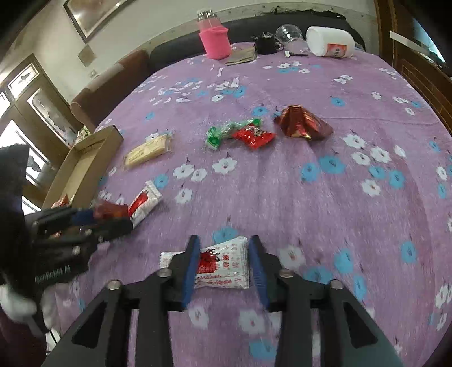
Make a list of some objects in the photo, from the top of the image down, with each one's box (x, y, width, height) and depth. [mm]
1. brown sofa: [70, 50, 81, 83], 950 mm
2. red foil wrapped candy: [274, 105, 59, 35], 155 mm
3. green wrapped candy: [205, 118, 57, 32], 192 mm
4. cardboard box: [42, 125, 81, 84], 294 mm
5. yellow wrapped snack bar: [123, 134, 48, 35], 223 mm
6. white red candy packet: [128, 181, 34, 47], 178 mm
7. white red candy packet: [160, 236, 89, 53], 115 mm

